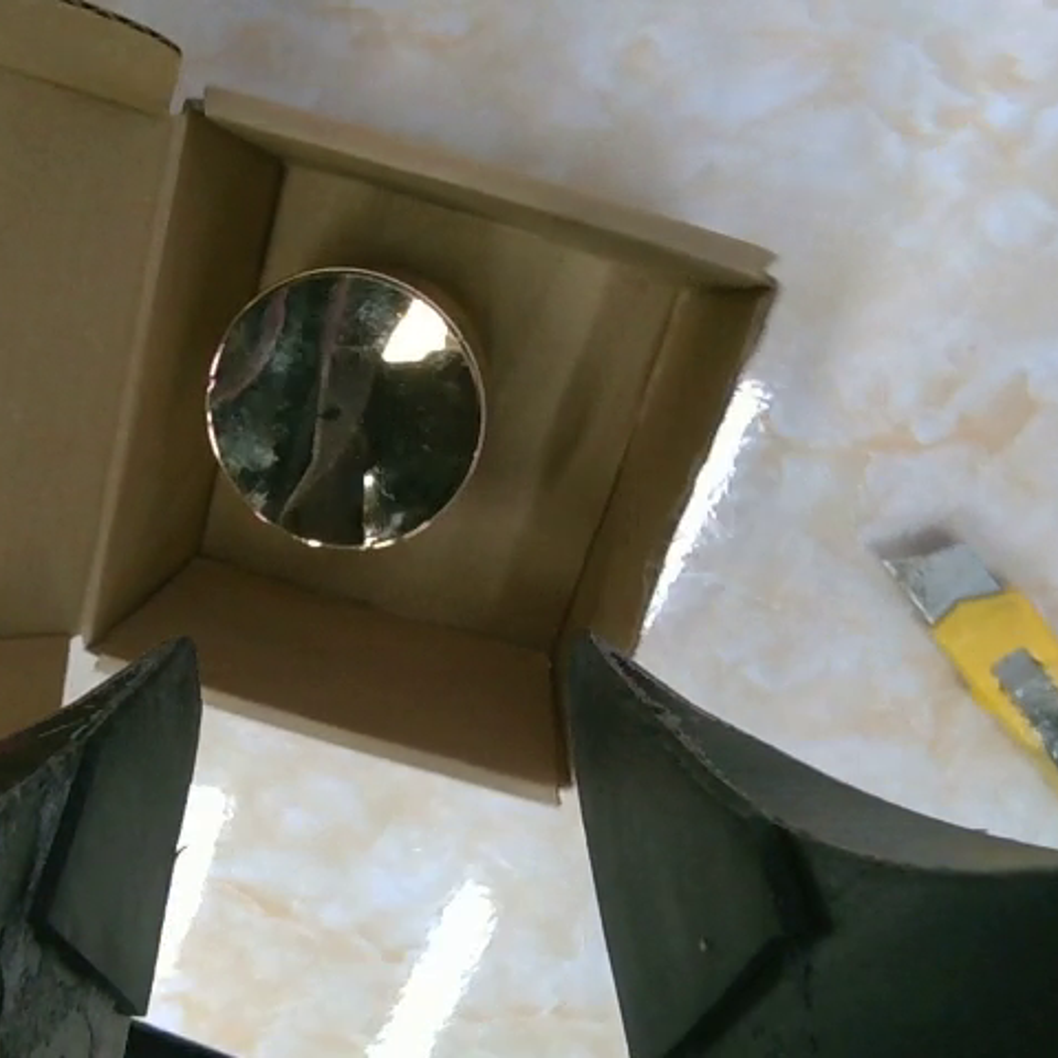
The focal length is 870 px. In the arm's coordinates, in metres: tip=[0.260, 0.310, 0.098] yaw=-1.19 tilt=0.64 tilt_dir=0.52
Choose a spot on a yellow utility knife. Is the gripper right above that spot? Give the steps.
Yellow utility knife: pixel (992, 633)
Going straight down, the gripper lands at: (421, 543)
Error right in the image ≈ 0.143 m
Error up in the image ≈ -0.017 m
Image right, in the arm's axes = (cos(yaw), sin(yaw)) = (cos(-1.19), sin(-1.19)) = (0.372, -0.928)
Image up, in the arm's axes = (-sin(yaw), cos(yaw)) = (0.928, 0.372)
Move = error right × image right + error up × image up = 0.143 × (0.372, -0.928) + (-0.017) × (0.928, 0.372) = (0.037, -0.139) m
New position = tip + move = (0.260, 0.310) + (0.037, -0.139) = (0.297, 0.171) m
Distance to move = √(0.037² + (-0.139)²) = 0.144 m
Lined up (within 0.02 m)? 0.144 ≥ 0.02, so no
